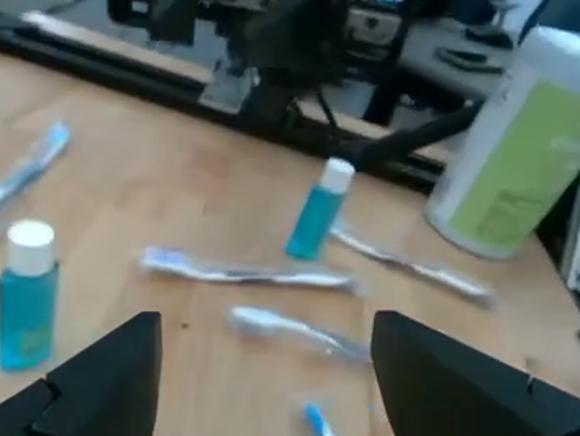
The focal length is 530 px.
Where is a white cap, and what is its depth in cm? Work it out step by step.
Position in the image: (31, 233)
Edges: (31, 220), (31, 276)
Size in pixels = 276 - 220 = 56 px
Actual size: about 2.8 cm
Depth = focal length * actual size / size in pixels = 530 * 2.8 / 56 = 26.5 cm
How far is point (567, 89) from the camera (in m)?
0.45
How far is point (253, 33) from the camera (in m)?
0.24
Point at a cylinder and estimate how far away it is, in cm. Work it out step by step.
Position in the image: (569, 86)
Edges: (484, 107), (575, 174)
Size in pixels = sqrt((575 - 484)^2 + (174 - 107)^2) = 113 px
Actual size: about 10.4 cm
Depth = focal length * actual size / size in pixels = 530 * 10.4 / 113 = 48.8 cm
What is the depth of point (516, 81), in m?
0.48
